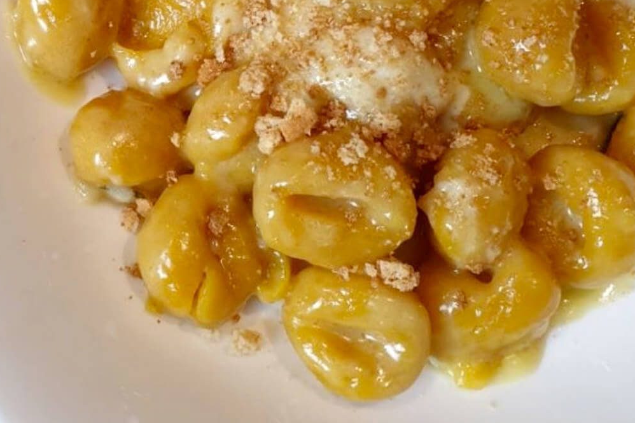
In the real world, how wide is the gnocchi dumpling at column 333, row 200?
1.0 inches
In the real world, how wide is the golden orange gnocchi at column 356, row 332?
0.9 inches
I want to know how far the golden orange gnocchi at column 356, row 332 is from the gnocchi dumpling at column 333, row 200.
1.1 inches
